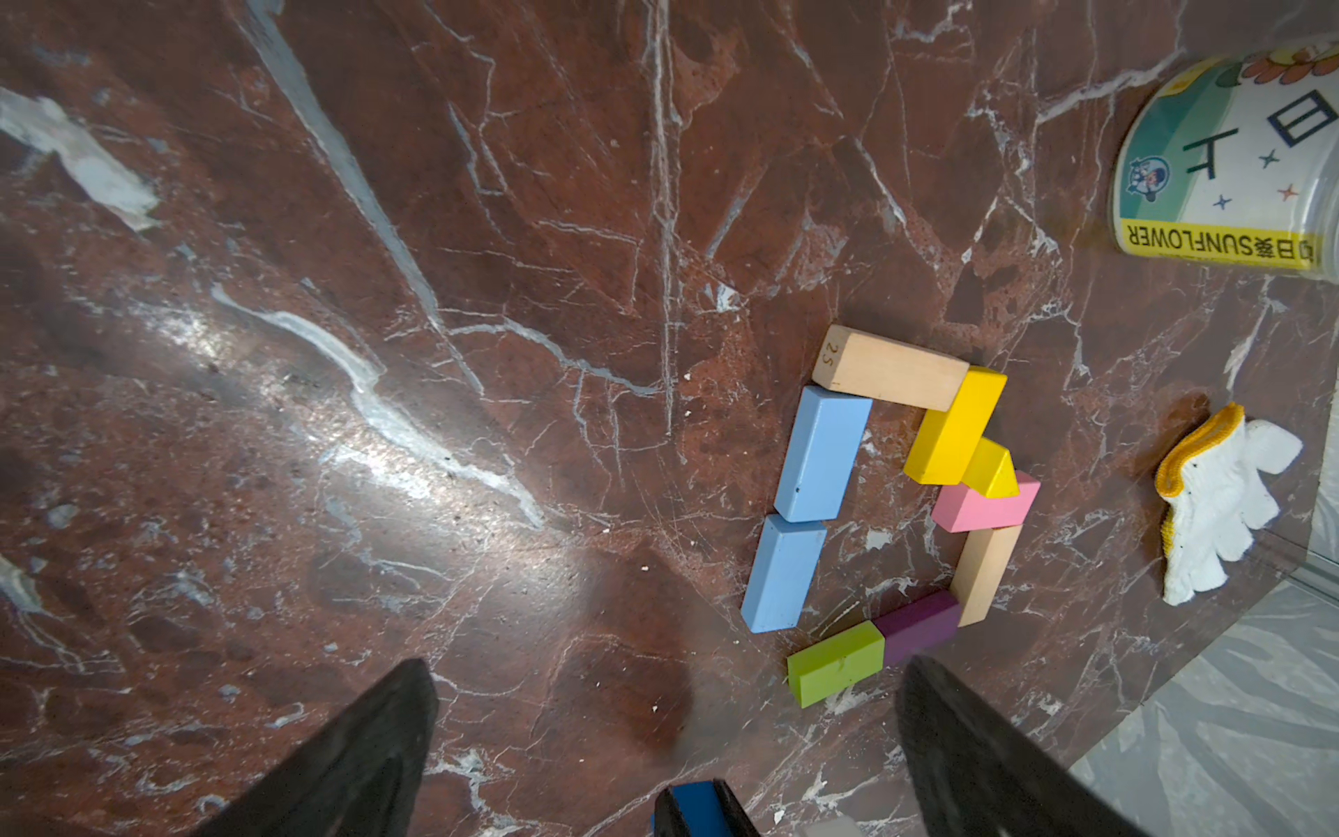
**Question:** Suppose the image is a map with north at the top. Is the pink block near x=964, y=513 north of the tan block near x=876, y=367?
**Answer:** no

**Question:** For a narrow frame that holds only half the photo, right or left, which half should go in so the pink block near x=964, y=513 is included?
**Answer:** right

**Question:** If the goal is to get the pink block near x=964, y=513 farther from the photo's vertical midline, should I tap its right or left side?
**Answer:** left

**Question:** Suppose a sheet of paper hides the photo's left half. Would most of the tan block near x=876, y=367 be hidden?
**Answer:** no

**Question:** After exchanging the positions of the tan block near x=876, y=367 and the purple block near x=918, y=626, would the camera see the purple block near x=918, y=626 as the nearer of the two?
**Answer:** yes

